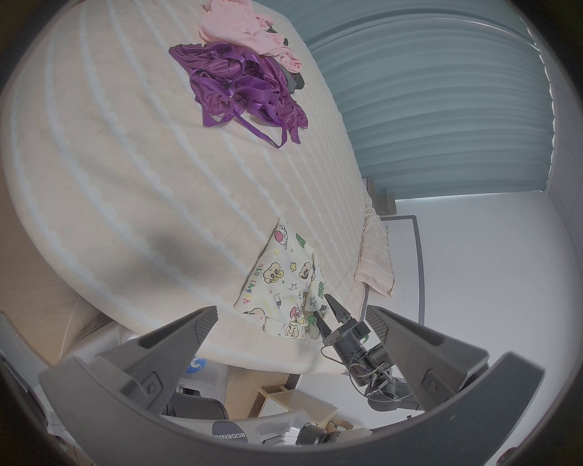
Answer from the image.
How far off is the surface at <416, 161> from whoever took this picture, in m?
Maybe 1.204 m.
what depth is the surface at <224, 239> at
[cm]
Around 25.5 cm.
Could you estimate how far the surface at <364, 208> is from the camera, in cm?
About 115.2 cm from the camera.
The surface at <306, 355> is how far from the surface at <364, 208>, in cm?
approx 106.4 cm
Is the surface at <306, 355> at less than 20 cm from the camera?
no
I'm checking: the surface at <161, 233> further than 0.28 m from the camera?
no
